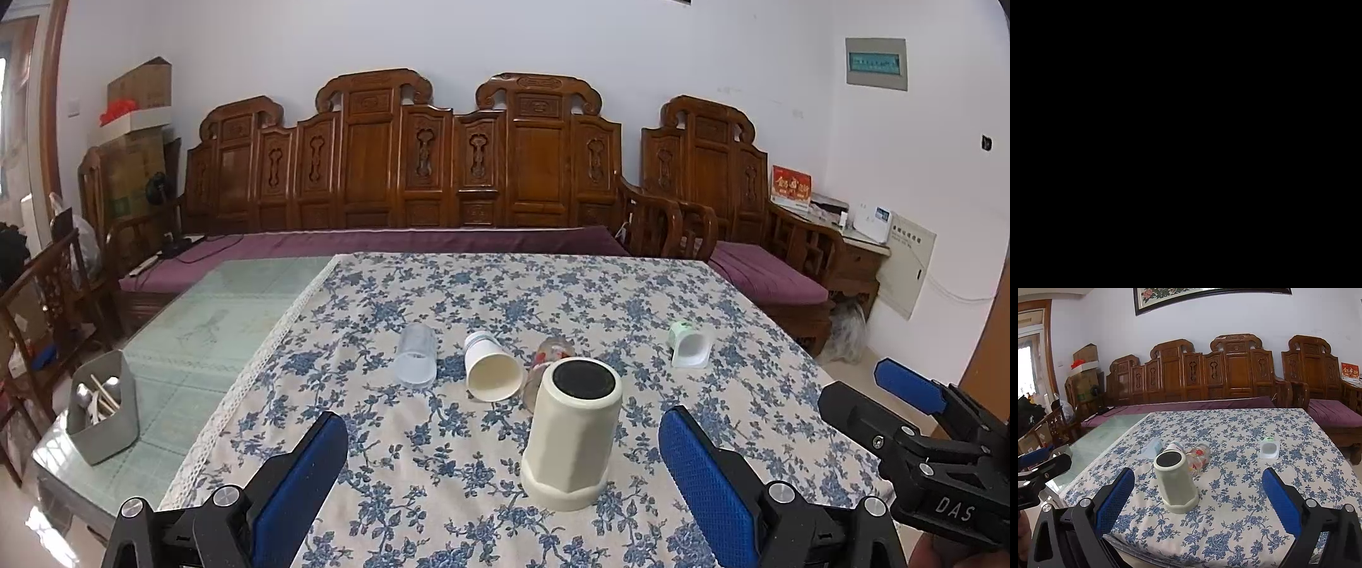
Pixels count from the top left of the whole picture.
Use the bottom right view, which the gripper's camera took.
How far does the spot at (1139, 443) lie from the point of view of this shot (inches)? 26.9 in
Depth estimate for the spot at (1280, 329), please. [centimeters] 114.4 cm
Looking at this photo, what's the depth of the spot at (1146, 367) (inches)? 67.8 in
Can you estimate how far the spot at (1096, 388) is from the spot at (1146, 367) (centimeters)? 71.6 cm
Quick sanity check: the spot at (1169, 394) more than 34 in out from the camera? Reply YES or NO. YES
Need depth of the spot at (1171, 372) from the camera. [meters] 1.631 m
